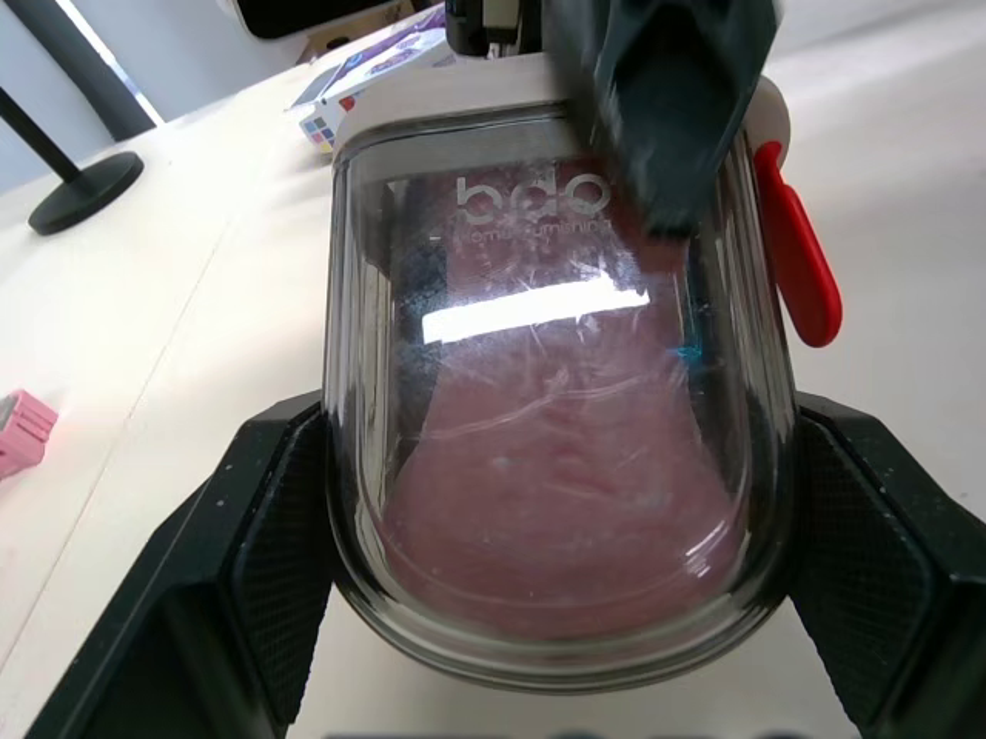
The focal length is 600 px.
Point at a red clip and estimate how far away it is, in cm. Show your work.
Location: (803, 273)
Edges: (755, 154), (829, 340)
Size in the image = sqrt((829 - 755)^2 + (340 - 154)^2) = 200 px
True size: about 2.9 cm
Depth = focal length * true size / size in the image = 600 * 2.9 / 200 = 8.7 cm
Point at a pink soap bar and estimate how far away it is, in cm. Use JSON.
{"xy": [28, 419], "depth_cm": 27.8}
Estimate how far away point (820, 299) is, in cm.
8.6
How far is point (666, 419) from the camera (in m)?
0.077
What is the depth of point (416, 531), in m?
0.076
